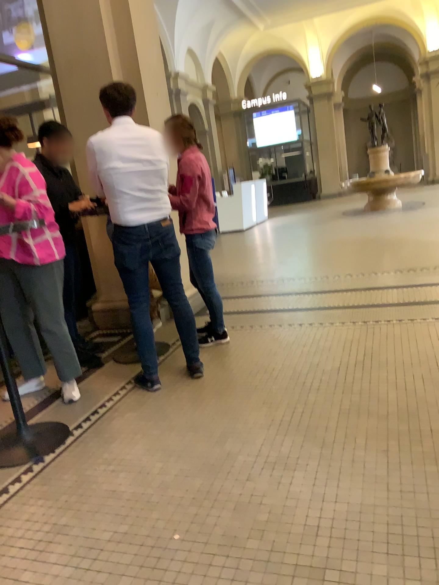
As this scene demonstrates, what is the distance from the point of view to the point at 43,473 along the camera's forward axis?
219 cm

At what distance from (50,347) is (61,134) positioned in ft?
4.90

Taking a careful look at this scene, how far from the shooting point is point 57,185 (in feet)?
11.0

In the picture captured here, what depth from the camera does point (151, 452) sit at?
224 cm

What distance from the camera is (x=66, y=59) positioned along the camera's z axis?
4.11 m

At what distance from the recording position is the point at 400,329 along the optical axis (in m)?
3.36

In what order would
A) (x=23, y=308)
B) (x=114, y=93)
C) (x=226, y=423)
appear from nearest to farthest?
(x=226, y=423) → (x=114, y=93) → (x=23, y=308)

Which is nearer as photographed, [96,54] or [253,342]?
[253,342]

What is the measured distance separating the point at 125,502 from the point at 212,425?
0.64 metres

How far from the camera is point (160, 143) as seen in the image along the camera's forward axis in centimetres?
282

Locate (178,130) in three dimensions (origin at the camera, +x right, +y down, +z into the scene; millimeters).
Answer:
(-279, -1066, 3230)

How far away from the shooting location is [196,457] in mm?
2146

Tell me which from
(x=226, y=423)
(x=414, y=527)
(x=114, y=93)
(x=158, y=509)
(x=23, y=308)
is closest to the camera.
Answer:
(x=414, y=527)

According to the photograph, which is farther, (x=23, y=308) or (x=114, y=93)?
(x=23, y=308)

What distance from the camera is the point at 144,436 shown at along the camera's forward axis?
240cm

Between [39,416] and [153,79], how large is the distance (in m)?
3.18

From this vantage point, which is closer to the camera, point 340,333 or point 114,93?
point 114,93

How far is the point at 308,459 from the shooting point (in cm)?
200

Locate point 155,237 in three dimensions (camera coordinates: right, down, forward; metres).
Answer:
(-0.38, -0.31, 2.86)

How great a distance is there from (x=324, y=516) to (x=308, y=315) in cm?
240

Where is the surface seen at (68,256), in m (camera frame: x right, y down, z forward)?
(-1.42, -0.33, 4.56)

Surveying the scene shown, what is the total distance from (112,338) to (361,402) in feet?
7.53

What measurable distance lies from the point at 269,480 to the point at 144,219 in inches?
62.7
